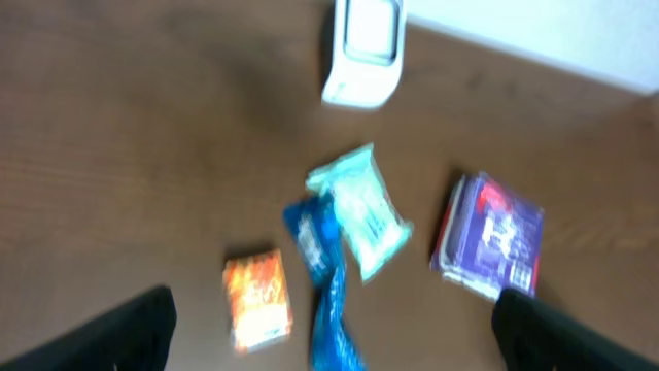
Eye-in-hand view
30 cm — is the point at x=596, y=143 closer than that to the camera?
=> no
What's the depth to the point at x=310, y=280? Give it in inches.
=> 14.4 in
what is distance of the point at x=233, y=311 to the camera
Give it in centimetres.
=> 29.8 cm
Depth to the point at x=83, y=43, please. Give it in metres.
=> 0.331 m
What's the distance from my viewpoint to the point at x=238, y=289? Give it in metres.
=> 0.302 m
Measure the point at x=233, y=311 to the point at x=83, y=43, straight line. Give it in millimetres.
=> 303 mm
